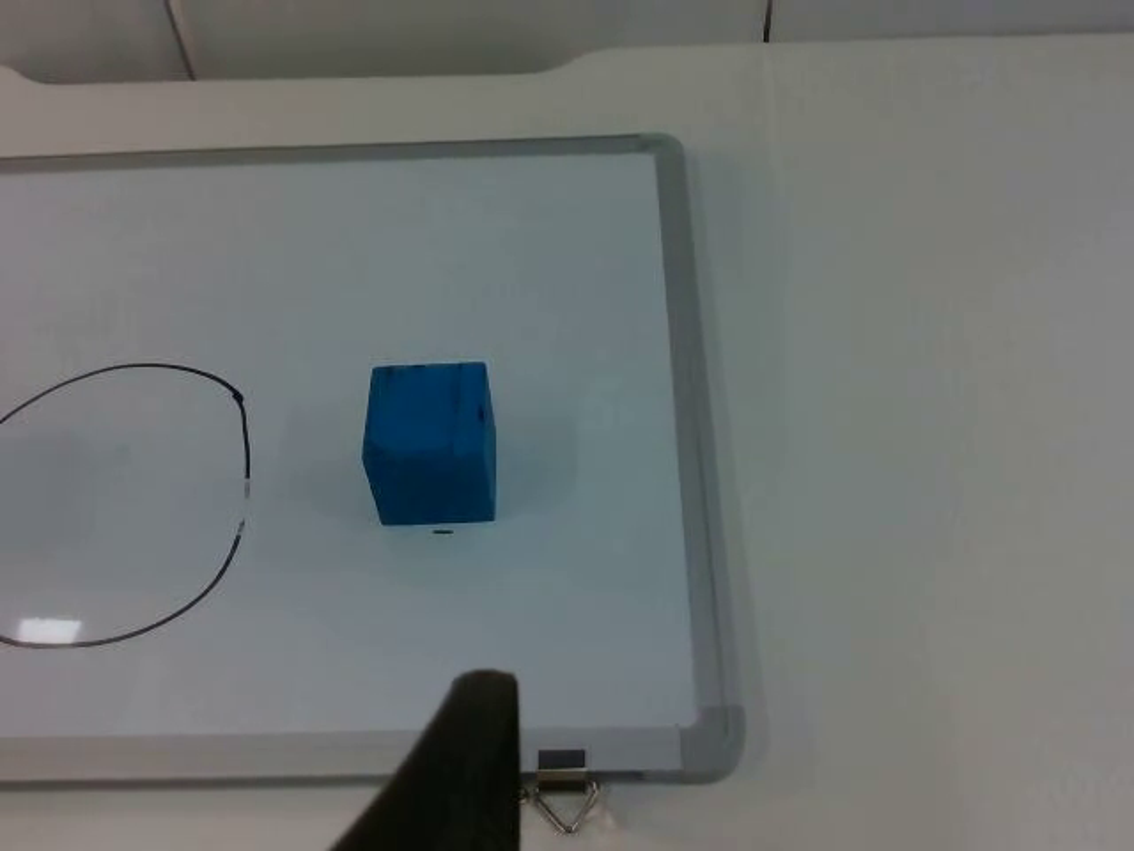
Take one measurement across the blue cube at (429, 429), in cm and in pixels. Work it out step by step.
Real size ≈ 6.7 cm
Edges: (429, 366), (429, 523)
Size in pixels = 523 − 366 = 157 px
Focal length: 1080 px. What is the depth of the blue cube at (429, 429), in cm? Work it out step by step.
Depth = focal length × real size ÷ size in pixels = 1080 × 6.7 ÷ 157 = 46.1 cm
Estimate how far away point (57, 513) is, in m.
0.48
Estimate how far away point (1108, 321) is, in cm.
52.3
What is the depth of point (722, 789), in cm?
38.8
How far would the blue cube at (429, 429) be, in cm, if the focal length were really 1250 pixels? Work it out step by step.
Depth = focal length × real size ÷ size in pixels = 1250 × 6.7 ÷ 157 = 53.3 cm
